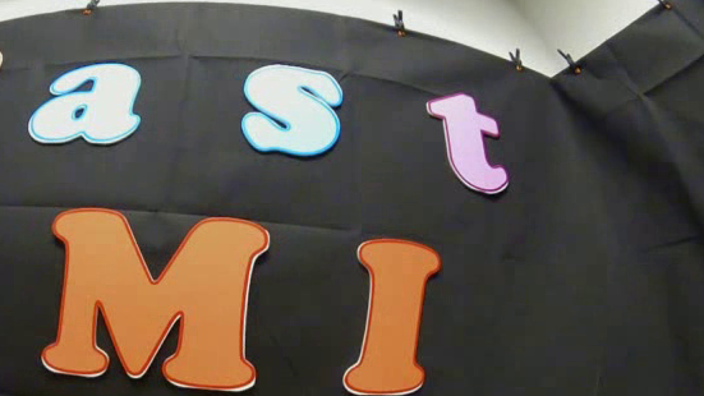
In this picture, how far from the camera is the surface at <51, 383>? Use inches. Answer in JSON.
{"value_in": 19.9}
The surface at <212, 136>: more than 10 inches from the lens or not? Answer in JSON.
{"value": true}
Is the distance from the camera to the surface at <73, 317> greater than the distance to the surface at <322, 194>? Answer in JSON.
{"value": false}
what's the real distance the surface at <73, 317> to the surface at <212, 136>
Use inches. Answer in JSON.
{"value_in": 18.4}
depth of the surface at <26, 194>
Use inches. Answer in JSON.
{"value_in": 23.9}
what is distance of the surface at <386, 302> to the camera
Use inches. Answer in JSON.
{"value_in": 28.9}
